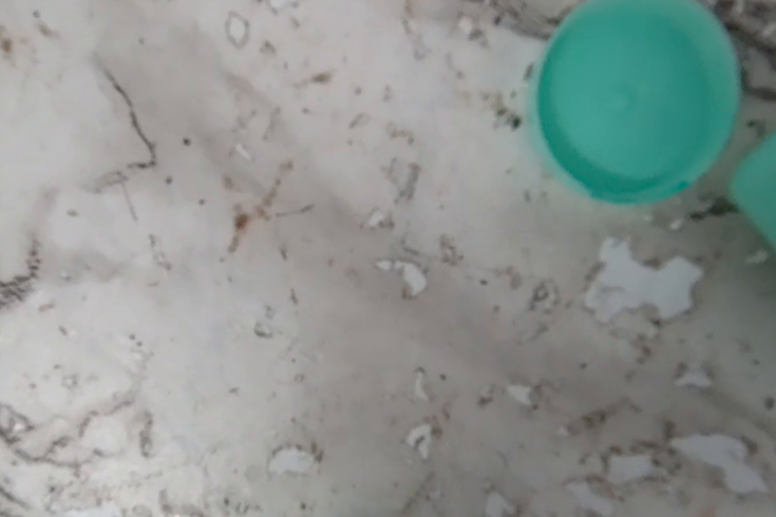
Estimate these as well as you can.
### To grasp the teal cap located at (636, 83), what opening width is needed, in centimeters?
2.7

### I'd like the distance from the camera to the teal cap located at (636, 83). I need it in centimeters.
9.9

